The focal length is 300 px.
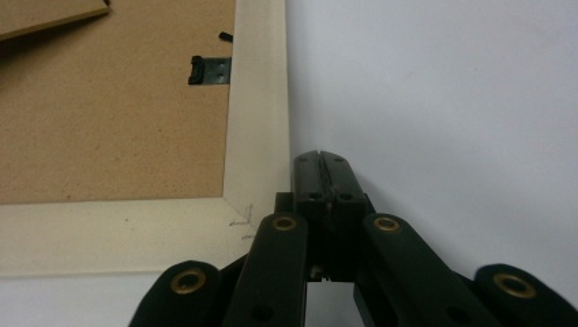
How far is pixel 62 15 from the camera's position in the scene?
0.162m

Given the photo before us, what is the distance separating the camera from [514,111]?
0.433 ft

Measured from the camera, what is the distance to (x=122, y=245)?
104 mm

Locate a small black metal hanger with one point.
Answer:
[207,68]

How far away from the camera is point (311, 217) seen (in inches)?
3.11

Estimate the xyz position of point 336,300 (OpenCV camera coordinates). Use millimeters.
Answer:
(14, 40, 87)

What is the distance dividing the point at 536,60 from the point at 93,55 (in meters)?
0.228

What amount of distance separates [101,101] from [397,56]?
0.147 m

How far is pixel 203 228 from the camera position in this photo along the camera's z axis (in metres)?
0.103

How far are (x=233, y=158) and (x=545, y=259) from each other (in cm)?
12.2

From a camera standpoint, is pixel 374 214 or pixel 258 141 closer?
pixel 374 214

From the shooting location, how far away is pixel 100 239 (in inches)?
4.17

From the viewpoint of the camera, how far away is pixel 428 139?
0.127 m

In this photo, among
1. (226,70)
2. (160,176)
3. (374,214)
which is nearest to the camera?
(374,214)

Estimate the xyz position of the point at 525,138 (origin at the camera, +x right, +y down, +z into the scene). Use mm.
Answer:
(103, -11, 127)

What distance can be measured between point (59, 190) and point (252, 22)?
0.396 feet

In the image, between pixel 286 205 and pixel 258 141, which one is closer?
pixel 286 205

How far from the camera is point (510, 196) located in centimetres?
11.6
